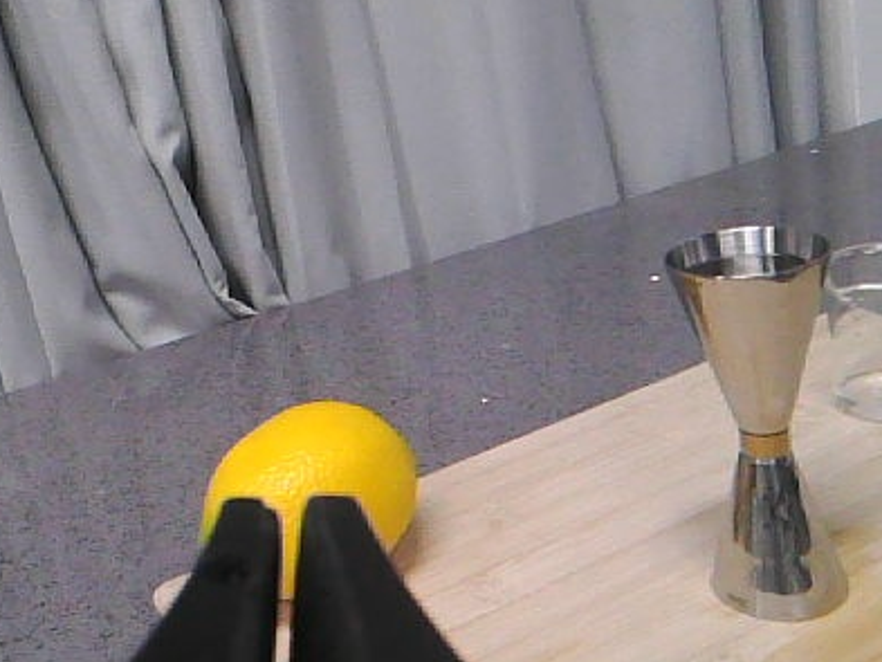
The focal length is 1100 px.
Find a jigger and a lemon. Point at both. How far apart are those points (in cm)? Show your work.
Jigger: at (746, 281), depth ≈ 31.5 cm
Lemon: at (317, 449), depth ≈ 39.0 cm
Difference across the image ≈ 13.4 cm
Depth difference = 39.0 - 31.5 = 7.5 cm
Straight-line distance = √(difference across the image² + depth difference²) = √(13.4² + 7.5²) = 15.4 cm
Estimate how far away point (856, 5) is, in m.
0.940
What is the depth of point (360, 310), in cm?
76.0
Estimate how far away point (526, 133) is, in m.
0.844
